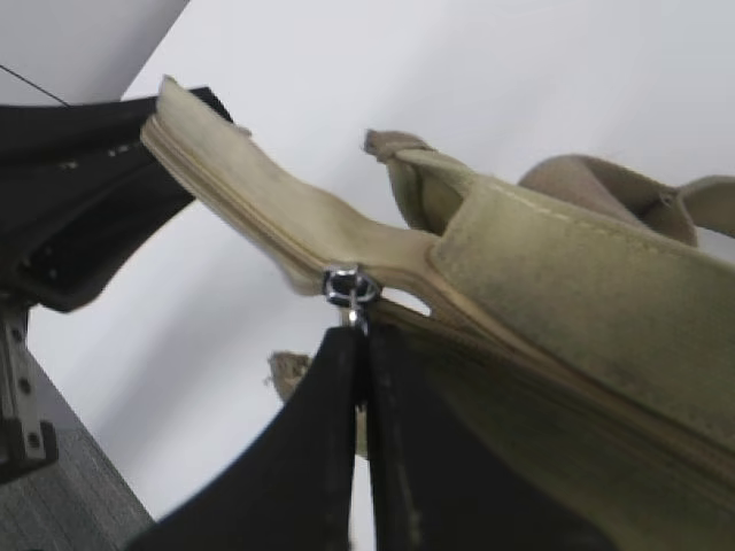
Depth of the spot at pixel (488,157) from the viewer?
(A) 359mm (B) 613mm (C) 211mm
A

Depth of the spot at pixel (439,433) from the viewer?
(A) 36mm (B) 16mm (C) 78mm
C

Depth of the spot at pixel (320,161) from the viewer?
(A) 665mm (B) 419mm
B

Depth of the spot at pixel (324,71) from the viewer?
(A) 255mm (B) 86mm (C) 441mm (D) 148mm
C

